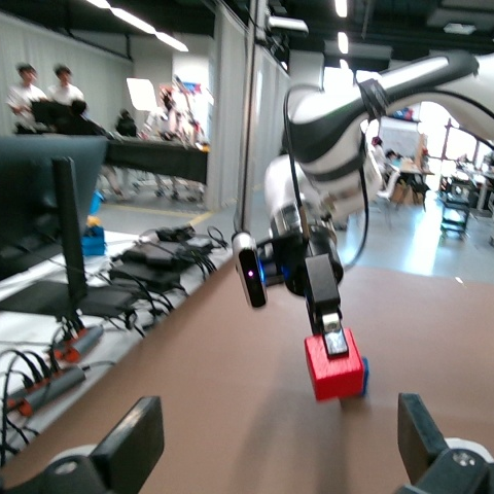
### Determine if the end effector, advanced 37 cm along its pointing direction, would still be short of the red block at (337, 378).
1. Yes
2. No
2

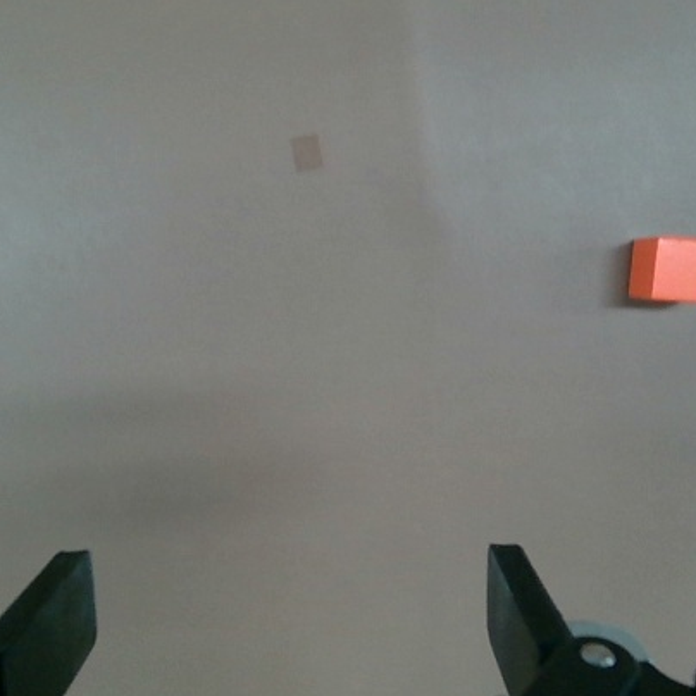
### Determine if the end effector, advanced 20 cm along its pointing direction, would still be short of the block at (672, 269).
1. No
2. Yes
2

